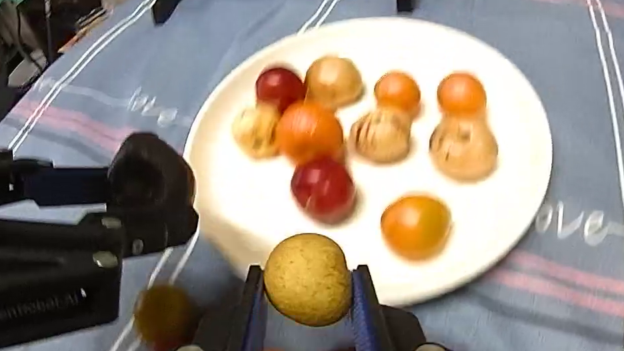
- Would the yellow-green fruit at <307, 275> make it through a 10 mm-wide passage? Return a boolean.
- false
- how far is the yellow-green fruit at <307, 275> from the white oval plate at <248, 209> in real life
- approx 175 mm
- Give the depth of the yellow-green fruit at <307, 275> relative to the camera.
- Maybe 108 mm.
- Give me the range from the camera to the white oval plate.
- It's roughly 278 mm from the lens.
